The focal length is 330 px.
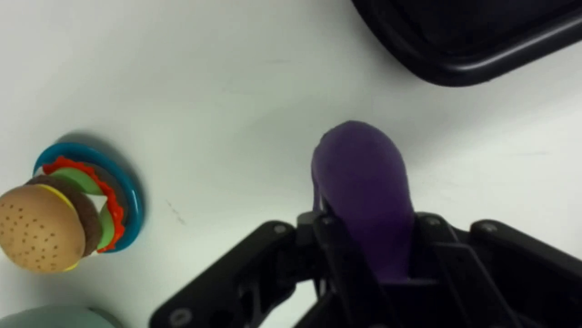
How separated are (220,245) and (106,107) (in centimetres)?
13.7

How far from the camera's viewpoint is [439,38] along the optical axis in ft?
0.61

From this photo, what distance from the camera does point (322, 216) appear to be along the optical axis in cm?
13.0

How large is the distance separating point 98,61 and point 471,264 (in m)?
0.26

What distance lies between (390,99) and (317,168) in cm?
8.3

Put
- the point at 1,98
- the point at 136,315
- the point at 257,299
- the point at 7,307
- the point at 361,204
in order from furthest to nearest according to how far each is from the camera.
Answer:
the point at 7,307, the point at 136,315, the point at 1,98, the point at 361,204, the point at 257,299

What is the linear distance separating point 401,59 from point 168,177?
0.610 ft

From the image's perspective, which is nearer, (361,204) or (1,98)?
(361,204)

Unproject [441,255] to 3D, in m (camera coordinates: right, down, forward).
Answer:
(0.044, 0.027, 0.098)

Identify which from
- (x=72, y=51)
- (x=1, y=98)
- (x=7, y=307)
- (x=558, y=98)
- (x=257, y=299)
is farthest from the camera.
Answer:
(x=7, y=307)

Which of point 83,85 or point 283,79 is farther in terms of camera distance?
point 83,85

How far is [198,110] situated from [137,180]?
0.266ft

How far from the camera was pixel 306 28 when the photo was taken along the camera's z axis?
203mm

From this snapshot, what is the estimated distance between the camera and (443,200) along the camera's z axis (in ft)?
0.70

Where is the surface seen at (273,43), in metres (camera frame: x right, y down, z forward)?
(-0.012, -0.077, 0.210)

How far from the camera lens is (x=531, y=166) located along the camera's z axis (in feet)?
0.64

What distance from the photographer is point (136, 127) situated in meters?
0.25

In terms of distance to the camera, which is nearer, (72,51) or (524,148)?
(524,148)

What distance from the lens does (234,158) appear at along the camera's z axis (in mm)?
240

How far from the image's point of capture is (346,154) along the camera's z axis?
0.469 ft

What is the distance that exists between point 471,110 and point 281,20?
0.12m

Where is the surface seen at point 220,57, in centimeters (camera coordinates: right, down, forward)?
(-4.8, -7.1, 22.1)

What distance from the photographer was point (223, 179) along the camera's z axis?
9.74 inches
